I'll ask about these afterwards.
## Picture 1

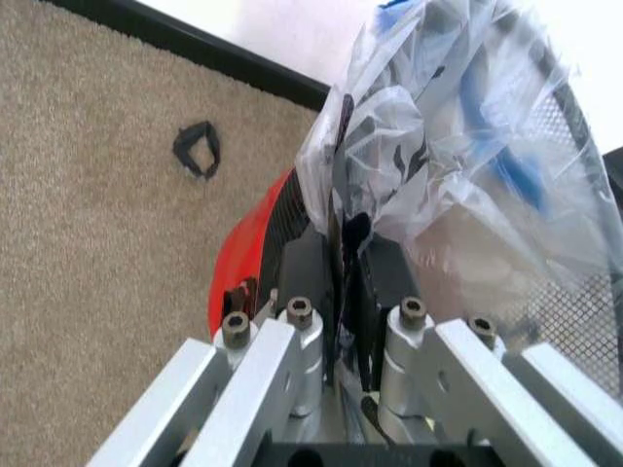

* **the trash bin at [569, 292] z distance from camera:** 21.8 centimetres
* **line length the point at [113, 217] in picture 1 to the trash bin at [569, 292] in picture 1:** 46.3 centimetres
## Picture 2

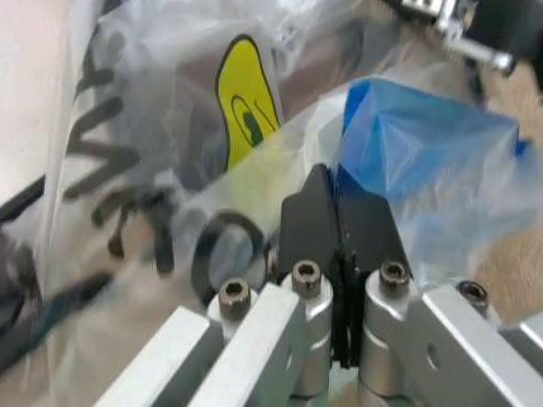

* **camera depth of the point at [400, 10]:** 25.5 centimetres
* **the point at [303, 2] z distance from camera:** 24.3 centimetres
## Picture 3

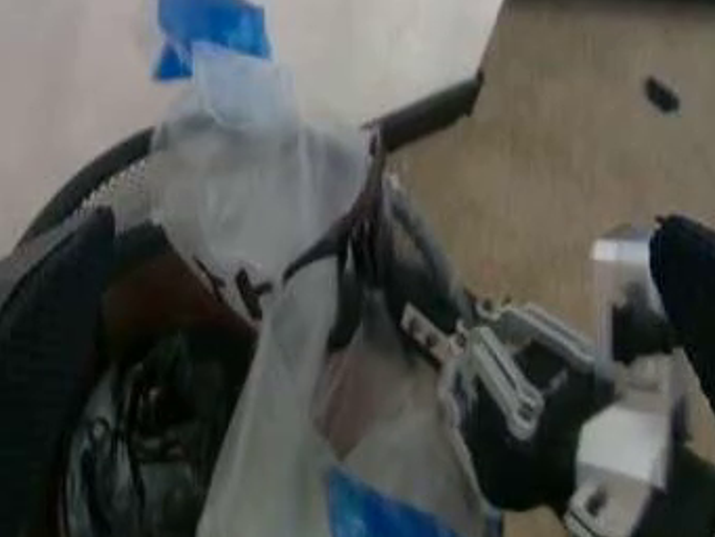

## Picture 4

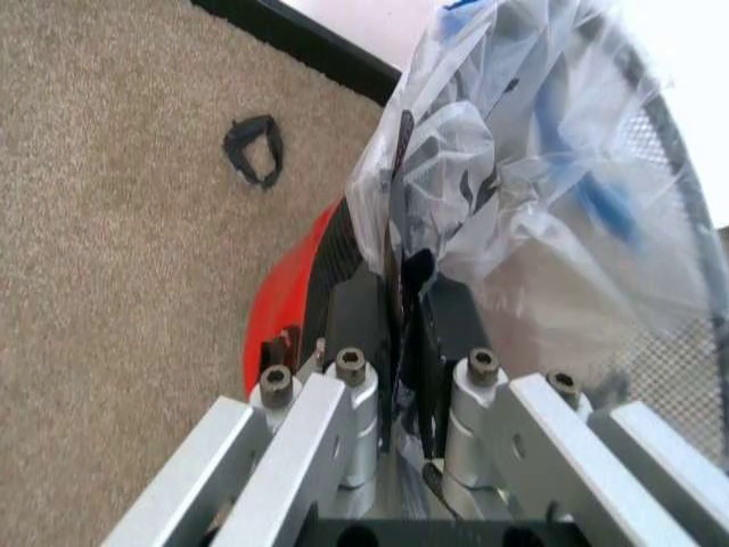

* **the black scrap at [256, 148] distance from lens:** 41.1 centimetres
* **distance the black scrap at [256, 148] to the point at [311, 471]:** 38.5 centimetres
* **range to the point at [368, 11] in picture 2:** 27.0 centimetres
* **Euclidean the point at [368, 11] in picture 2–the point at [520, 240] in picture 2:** 53.2 centimetres
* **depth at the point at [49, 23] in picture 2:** 39.5 centimetres
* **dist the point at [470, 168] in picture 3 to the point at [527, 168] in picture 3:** 8.4 centimetres
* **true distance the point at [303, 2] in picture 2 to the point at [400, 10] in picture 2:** 7.5 centimetres
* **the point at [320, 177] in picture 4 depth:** 44.0 centimetres
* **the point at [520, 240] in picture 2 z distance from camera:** 61.0 centimetres
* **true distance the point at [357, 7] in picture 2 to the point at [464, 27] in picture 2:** 8.0 centimetres
